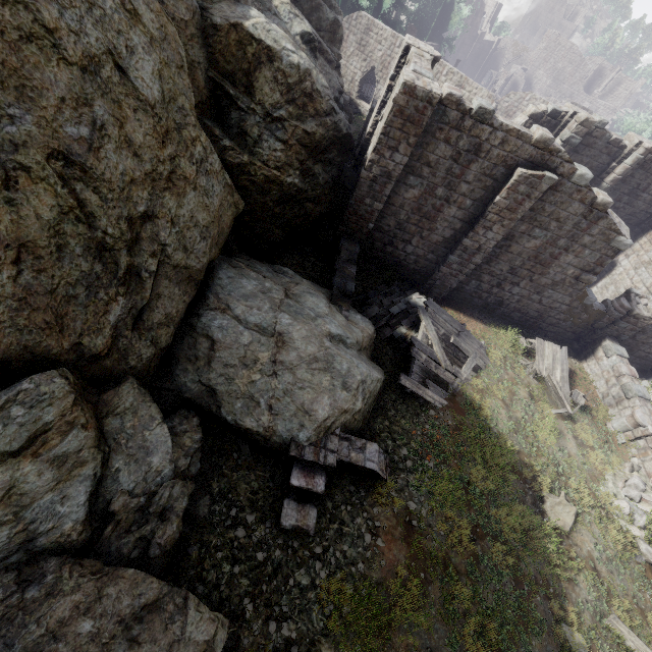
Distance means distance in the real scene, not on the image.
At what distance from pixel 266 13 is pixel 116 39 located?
23.3 ft

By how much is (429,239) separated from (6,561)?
1532 cm

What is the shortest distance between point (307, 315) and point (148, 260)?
4.72 meters

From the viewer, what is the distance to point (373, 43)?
29.1m

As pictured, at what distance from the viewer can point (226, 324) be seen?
9.32 metres

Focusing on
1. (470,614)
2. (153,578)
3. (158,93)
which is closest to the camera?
(153,578)

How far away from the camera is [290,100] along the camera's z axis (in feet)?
35.0

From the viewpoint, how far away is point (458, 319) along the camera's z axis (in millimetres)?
15930

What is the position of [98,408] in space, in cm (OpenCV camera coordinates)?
(-459, 165, 657)

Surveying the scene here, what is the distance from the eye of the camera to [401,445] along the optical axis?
10430 millimetres

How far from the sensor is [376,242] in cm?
1510

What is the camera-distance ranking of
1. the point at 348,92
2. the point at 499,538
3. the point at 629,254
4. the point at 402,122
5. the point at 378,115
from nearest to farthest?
the point at 499,538 < the point at 402,122 < the point at 378,115 < the point at 629,254 < the point at 348,92

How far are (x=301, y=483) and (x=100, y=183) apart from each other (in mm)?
7733

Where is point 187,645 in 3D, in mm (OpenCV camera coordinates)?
(-2231, 5162, 5270)

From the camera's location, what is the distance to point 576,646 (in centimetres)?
820

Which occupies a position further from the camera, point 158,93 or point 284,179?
point 284,179

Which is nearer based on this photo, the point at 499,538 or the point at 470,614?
the point at 470,614

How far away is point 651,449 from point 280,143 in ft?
61.0

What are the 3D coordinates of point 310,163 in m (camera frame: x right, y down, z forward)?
(-0.59, -6.05, 12.14)

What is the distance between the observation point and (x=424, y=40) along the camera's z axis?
4762cm

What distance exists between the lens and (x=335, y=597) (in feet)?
23.5

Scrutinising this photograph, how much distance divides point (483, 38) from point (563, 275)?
3110 inches

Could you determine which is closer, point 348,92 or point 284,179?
point 284,179
